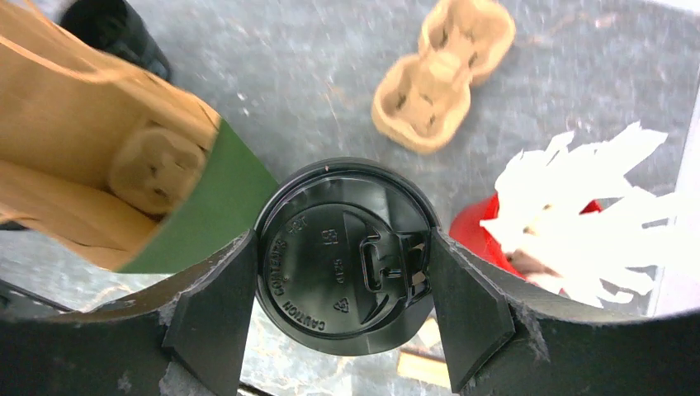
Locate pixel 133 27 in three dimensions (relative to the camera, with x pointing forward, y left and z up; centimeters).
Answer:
(40.4, 24.6, 19.6)

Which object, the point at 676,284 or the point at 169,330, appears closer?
the point at 169,330

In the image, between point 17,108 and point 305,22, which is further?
point 305,22

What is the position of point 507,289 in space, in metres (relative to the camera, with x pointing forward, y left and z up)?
(0.085, -0.038, -0.022)

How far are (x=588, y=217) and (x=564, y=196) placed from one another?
2.4 cm

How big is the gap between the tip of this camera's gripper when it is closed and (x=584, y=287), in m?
0.22

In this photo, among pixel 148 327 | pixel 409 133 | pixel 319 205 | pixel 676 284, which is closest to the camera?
pixel 148 327

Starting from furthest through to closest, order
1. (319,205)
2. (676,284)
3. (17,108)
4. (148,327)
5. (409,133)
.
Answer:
1. (676,284)
2. (409,133)
3. (17,108)
4. (319,205)
5. (148,327)

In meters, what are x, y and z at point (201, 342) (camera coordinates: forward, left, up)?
(0.088, 0.037, -0.036)

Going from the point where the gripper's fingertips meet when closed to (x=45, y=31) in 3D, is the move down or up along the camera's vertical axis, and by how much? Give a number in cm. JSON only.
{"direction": "up", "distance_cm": 12.8}

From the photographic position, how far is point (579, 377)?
0.187ft

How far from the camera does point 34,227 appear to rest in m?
0.20

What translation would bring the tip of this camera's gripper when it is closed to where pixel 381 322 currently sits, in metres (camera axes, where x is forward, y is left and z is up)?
(0.001, -0.016, -0.036)

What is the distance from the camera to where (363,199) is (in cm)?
14.6

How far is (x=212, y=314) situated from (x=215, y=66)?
50.7 cm

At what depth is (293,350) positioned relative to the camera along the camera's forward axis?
17.61 inches

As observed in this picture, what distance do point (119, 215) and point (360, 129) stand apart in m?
0.31

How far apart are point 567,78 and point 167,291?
58.4 cm

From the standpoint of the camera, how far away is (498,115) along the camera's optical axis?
19.55 inches

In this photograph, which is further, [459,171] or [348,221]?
[459,171]

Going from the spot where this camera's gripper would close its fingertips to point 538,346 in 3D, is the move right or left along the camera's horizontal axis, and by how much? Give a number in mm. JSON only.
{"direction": "right", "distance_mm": 36}

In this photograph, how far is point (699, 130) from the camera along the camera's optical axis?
1.621 ft

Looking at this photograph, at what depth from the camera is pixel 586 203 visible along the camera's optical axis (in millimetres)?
272

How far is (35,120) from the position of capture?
1.004 feet

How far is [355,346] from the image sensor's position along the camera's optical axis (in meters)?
0.15

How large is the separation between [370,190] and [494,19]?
0.40 metres
